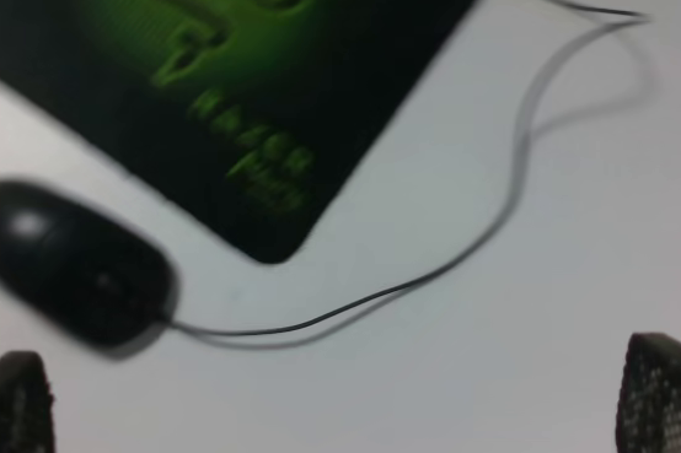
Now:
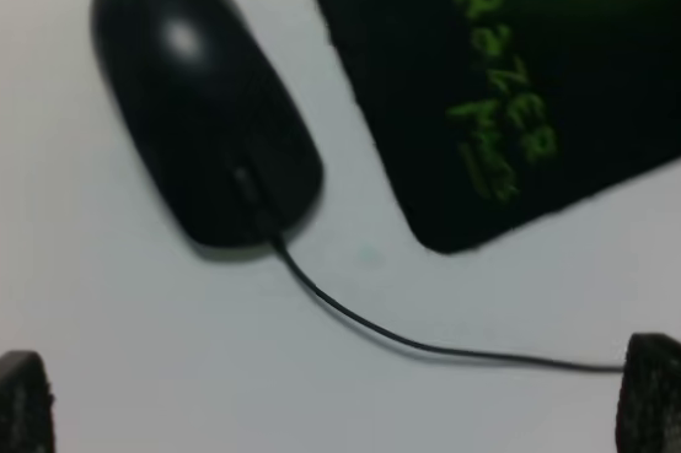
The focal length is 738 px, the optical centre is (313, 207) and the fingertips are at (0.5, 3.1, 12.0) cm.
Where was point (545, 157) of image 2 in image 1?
[309, 164]
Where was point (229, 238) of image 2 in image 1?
[124, 332]
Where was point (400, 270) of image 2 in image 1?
[260, 289]
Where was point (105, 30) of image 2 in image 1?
out of view
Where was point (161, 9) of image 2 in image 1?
[2, 213]
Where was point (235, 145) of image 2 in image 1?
[88, 262]
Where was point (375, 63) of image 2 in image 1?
[164, 170]
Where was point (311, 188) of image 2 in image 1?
[158, 264]
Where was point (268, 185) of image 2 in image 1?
[126, 276]
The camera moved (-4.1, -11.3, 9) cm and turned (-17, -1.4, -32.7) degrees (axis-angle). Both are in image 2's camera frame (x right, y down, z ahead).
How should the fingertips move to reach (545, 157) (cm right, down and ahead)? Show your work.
In image 1: (309, 164)
Lens distortion: small
With the camera's turn undone = (309, 164) rotated by (17, 1.4, 32.7) degrees = (416, -44)
Parallax in y = -44 - 157 = -201 px
Pixels from centre = -44 - 207 = -251 px
Depth = (focal length × move down - pixels from centre × move ahead) / parallax = (738 × (-11.3) - (-251) × 9) / (-201) = (-8339.4 - (-2259)) / (-201) = -6080.4 / (-201) = 30.3 cm
Right of the camera = (x - centre x) × depth / focal length = (545 - 313) × 30.3 / 738 = 9.5 cm
Down from the camera = (y - centre y) × depth / focal length = (157 - 207) × 30.3 / 738 = -2.1 cm
Offset = (right, down, depth) - fingertips = (9.5, -2.1, 30.3) - (0.5, 3.1, 12.0) = (9.0, -5.2, 18.3) cm
Between the fingers? no
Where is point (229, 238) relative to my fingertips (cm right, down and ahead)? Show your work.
In image 1: (124, 332)
Lens distortion: small
With the camera's turn undone = (124, 332) rotated by (17, 1.4, 32.7) degrees = (163, 5)
Parallax in y = 5 - 238 = -233 px
Pixels from centre = 5 - 207 = -202 px
Depth = (focal length × move down - pixels from centre × move ahead) / parallax = (738 × (-11.3) - (-202) × 9) / (-233) = (-8339.4 - (-1818)) / (-233) = -6521.4 / (-233) = 28.0 cm
Right of the camera = (x - centre x) × depth / focal length = (229 - 313) × 28.0 / 738 = -3.2 cm
Down from the camera = (y - centre y) × depth / focal length = (238 - 207) × 28.0 / 738 = 1.2 cm
Offset = (right, down, depth) - fingertips = (-3.2, 1.2, 28.0) - (0.5, 3.1, 12.0) = (-3.7, -1.9, 16.0) cm
Between the fingers? no
